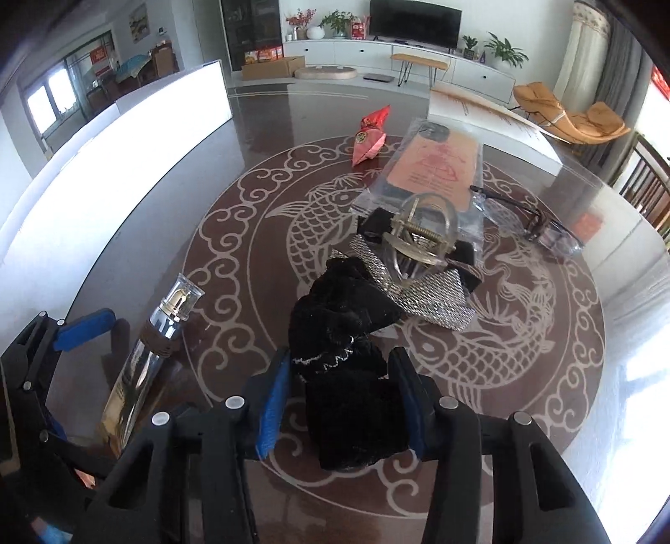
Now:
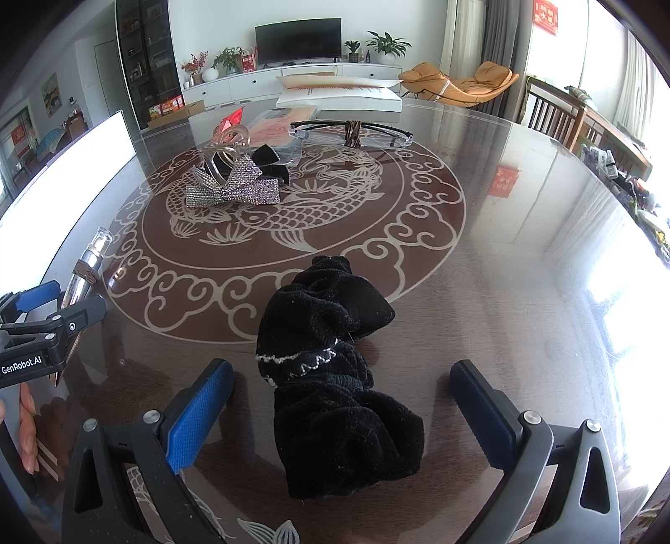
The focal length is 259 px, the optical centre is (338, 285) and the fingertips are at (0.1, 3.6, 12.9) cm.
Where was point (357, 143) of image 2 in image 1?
[536, 238]
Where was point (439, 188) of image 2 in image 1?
[592, 341]
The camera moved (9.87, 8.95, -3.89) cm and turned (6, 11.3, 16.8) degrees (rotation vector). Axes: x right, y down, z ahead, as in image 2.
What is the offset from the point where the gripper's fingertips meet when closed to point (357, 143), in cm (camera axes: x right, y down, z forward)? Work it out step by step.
In image 1: (536, 238)
Lens distortion: too large to triangulate
Estimated depth ≈ 24.7 cm
Right of the camera ≈ 2.1 cm
Down from the camera ≈ -15.3 cm
From the fingertips = (right, down, depth) − fingertips = (2.1, -15.3, 24.7) − (0.1, 3.6, 12.9) = (2.0, -18.9, 11.8) cm
If I closed now, would that point be between the fingertips? no
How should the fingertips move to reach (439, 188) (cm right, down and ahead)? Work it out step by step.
In image 1: (592, 341)
Lens distortion: significant, but it mostly cancels in the depth
With the camera's turn undone = (592, 341) rotated by (-6, -11.3, -16.8) degrees = (518, 300)
Shift in y = 300 − 188 = 112 px
Pixels from centre = 300 − 285 = 15 px
Depth = (focal length × move down − pixels from centre × move ahead) ÷ shift = (259 × 8.95 − 15 × (-3.89)) ÷ 112 = (2318.05 − (-58.35)) ÷ 112 = 2376.4 ÷ 112 = 21.2 cm
Right of the camera ≈ 9.3 cm
Down from the camera ≈ -8.9 cm
From the fingertips = (right, down, depth) − fingertips = (9.3, -8.9, 21.2) − (0.1, 3.6, 12.9) = (9.2, -12.5, 8.3) cm
If I closed now, would that point be between the fingertips? no
